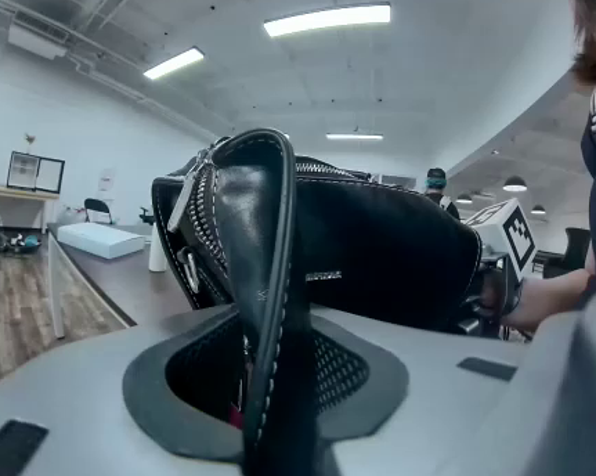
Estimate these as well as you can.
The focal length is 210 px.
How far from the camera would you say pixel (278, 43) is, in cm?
263.8 centimetres
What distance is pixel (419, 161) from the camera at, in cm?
527.1 centimetres
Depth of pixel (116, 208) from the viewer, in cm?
324.2 centimetres
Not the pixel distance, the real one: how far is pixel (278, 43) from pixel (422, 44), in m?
2.437 metres
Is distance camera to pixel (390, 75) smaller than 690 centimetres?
yes
